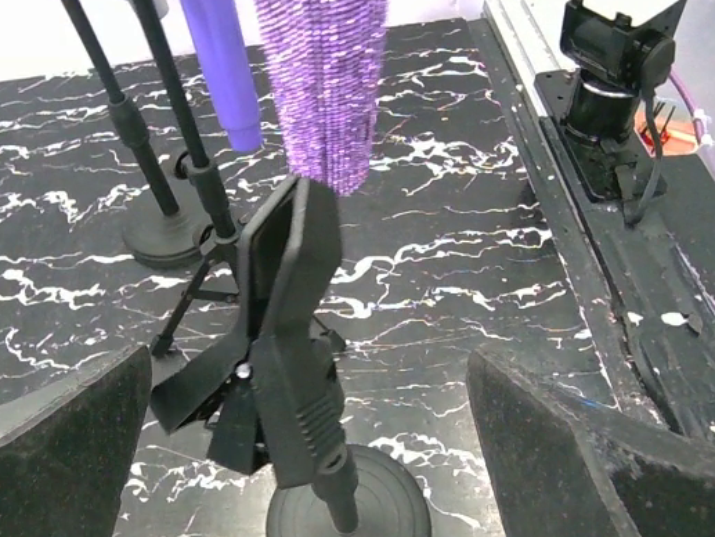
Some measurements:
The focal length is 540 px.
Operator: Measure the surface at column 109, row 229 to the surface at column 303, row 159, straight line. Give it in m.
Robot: Approx. 0.398 m
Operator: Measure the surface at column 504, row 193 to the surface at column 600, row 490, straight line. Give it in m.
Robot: Approx. 0.481 m
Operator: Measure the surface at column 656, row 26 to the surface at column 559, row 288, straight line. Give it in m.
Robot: Approx. 0.221 m
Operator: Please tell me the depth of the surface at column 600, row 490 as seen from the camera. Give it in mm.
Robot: Approx. 84 mm
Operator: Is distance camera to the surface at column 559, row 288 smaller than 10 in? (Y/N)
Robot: N
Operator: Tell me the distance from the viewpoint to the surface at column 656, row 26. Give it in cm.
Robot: Approx. 45.8 cm
